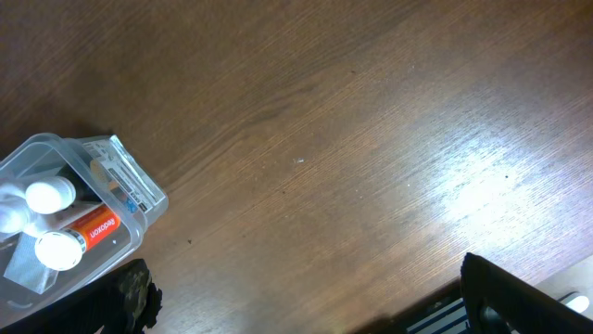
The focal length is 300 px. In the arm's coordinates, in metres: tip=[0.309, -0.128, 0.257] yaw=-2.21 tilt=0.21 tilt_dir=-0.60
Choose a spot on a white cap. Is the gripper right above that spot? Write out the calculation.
White cap: pixel (50, 194)
Going straight down, the gripper lands at: (297, 146)
Offset right in the image ≈ -0.209 m
Offset up in the image ≈ -0.024 m
Image right, in the arm's axes = (cos(yaw), sin(yaw)) = (cos(-2.21), sin(-2.21)) = (-0.597, -0.803)
Image up, in the arm's axes = (-sin(yaw), cos(yaw)) = (0.803, -0.597)
Move = offset right × image right + offset up × image up = -0.209 × (-0.597, -0.803) + (-0.024) × (0.803, -0.597) = (0.106, 0.182) m
New position = tip + move = (0.309, -0.128) + (0.106, 0.182) = (0.415, 0.054) m
Distance to move = √(0.106² + 0.182²) = 0.211 m
Lined up (within 0.02 m)? 0.211 ≥ 0.02, so no
